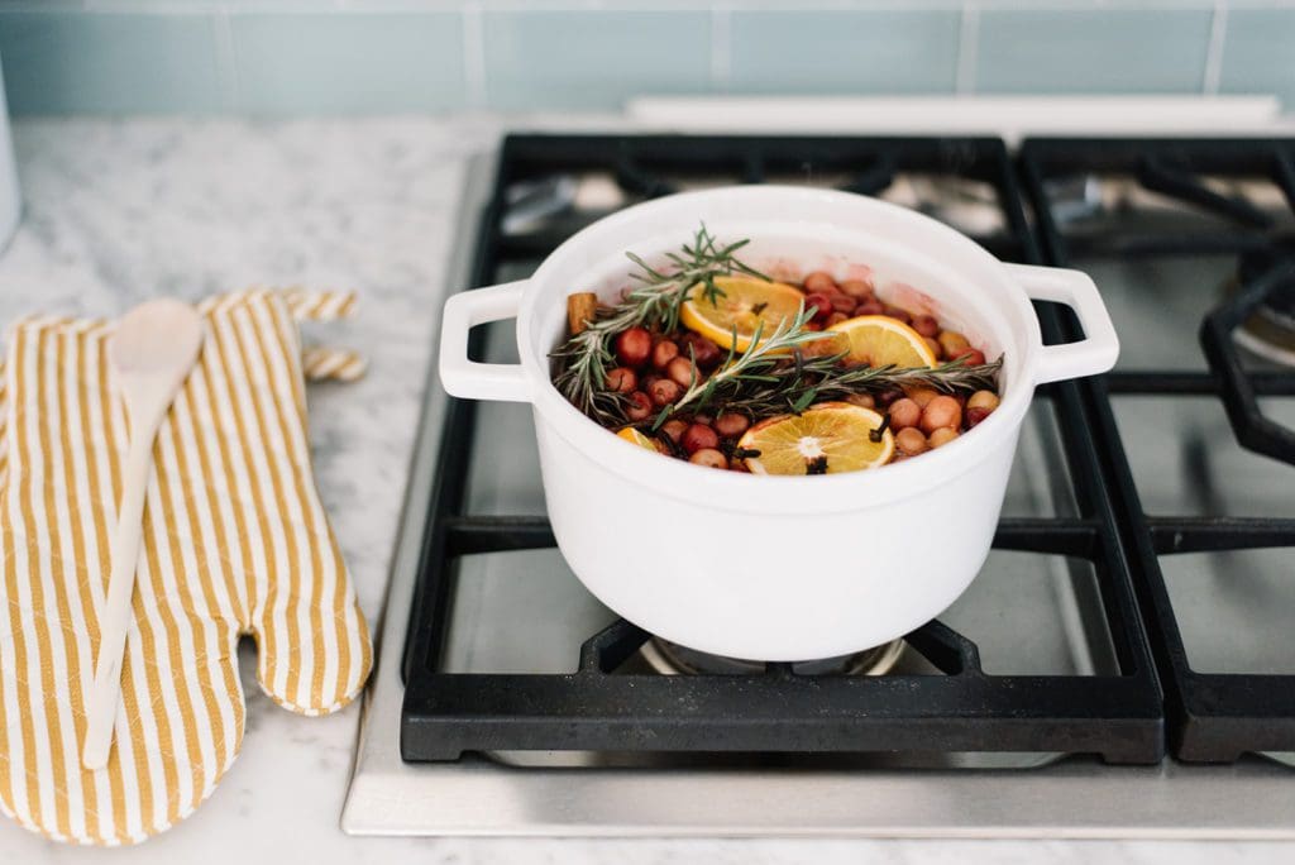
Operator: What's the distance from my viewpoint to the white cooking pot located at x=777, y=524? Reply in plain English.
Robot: 91.1 centimeters.
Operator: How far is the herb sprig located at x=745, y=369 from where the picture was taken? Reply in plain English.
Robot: Roughly 103.2 centimeters from the viewpoint.
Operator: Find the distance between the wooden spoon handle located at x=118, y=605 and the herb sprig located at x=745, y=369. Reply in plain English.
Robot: Roughly 31.3 centimeters.
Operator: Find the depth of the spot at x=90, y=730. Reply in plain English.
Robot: Depth: 95.9 centimeters.
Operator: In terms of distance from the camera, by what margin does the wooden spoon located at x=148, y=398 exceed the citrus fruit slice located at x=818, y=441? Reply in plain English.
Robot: The wooden spoon located at x=148, y=398 is farther by 14.9 centimeters.
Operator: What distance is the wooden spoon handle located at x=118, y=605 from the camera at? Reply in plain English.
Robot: It's roughly 101.8 centimeters from the lens.
